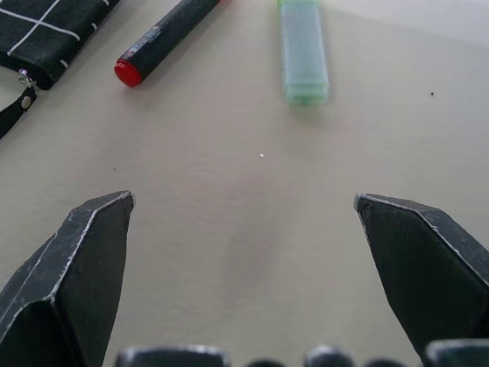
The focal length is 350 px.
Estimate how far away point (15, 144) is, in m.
0.195
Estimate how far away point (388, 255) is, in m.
0.084
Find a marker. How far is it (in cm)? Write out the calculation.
Pixel: (175, 24)
Opposite edges: (167, 14), (188, 34)
Apparent size = sqrt((188 - 167)^2 + (34 - 14)^2) = 29 px
Physical size ≈ 1.9 cm
Depth = focal length * physical size / apparent size = 350 * 1.9 / 29 = 22.9 cm
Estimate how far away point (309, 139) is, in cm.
19.2
